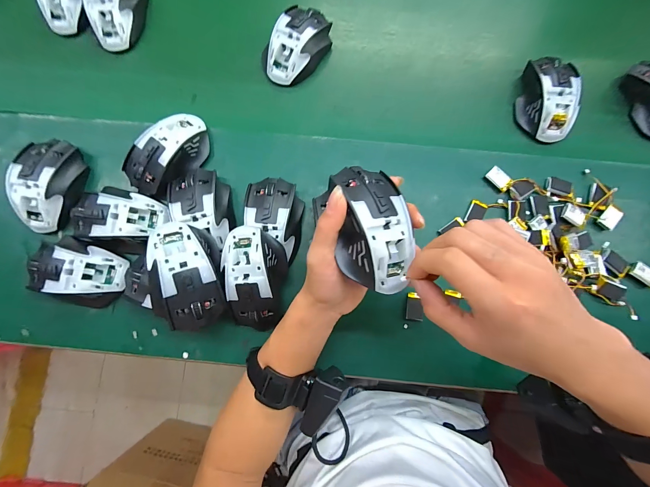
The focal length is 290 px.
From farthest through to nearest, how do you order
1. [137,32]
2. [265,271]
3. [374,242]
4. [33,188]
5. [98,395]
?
[98,395] > [137,32] > [33,188] > [265,271] > [374,242]

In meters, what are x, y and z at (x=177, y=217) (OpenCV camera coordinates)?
(-0.173, -0.031, 0.344)

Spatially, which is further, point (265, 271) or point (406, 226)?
point (265, 271)

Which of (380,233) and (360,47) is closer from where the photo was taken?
(380,233)

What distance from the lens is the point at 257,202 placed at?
13.74 inches

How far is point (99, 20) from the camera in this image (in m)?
0.405

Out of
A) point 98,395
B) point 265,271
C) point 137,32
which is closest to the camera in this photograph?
point 265,271

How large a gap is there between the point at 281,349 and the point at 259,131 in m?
0.287

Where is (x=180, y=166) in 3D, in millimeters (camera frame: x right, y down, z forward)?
(-181, -96, 366)

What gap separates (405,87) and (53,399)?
1.536 m

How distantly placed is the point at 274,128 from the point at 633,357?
419mm

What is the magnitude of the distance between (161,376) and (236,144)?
1065 mm

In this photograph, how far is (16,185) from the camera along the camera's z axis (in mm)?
353

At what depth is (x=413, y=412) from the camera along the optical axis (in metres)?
0.385

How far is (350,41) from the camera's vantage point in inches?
16.75

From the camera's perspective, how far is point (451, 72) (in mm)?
424

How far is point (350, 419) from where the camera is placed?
1.275ft

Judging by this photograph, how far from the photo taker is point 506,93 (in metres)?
0.414

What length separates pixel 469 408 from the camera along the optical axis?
16.77 inches

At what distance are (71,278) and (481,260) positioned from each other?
0.423 meters

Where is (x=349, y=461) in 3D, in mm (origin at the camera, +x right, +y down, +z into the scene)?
(28, 250, 336)

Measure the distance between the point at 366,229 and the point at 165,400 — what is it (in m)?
1.220

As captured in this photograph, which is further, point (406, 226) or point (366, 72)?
point (366, 72)
